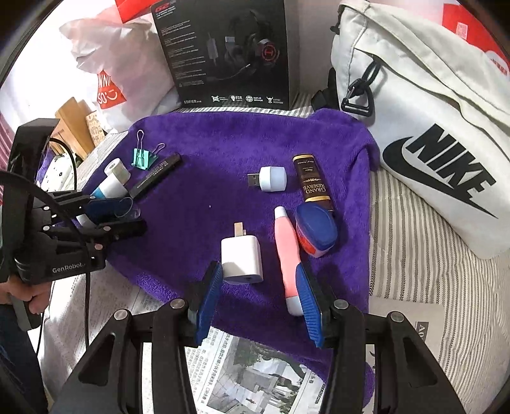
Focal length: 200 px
Seen from the camera, does the purple towel near 222,153 appear farther or closer than the white charger? -> farther
From the camera's point of view, does the purple towel near 222,153 need to move closer or farther to get to the blue-lidded jar? -> closer
Which way does the pink tube have to go in the picture to reach the purple towel near 222,153? Up or down? -> up
Against the blue-lidded jar, is the purple towel near 222,153 positioned right or left in this shot? -> left
For grasp planning: is the width of the small USB light less than 1 centimeter? -> no
In this photo, with respect to the purple towel near 222,153, does the brown bottle appear left or right? -> right
Assuming the small USB light stays put, should the white charger be carried down or up in the picture to reach it? -> up
in the photo, does the pink tube have to go down or up to get to the brown bottle? -> up
